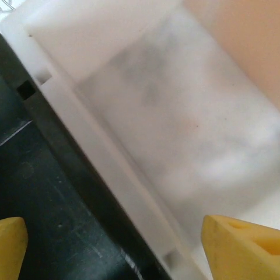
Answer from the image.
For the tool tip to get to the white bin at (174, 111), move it 1.8 inches right, 0.8 inches up and 3.4 inches forward.
